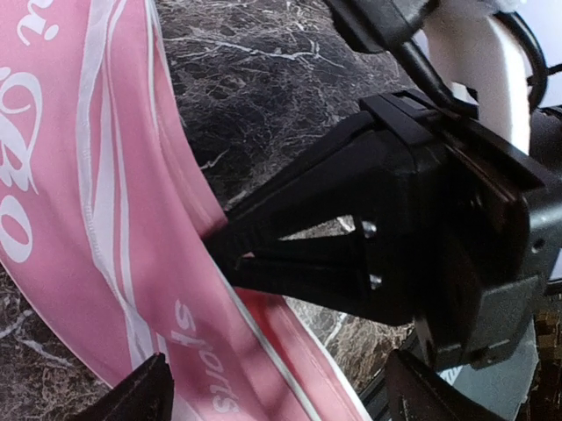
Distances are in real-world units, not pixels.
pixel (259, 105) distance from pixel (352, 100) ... 0.137 m
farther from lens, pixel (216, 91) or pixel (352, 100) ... pixel (352, 100)
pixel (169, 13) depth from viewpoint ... 0.233 m
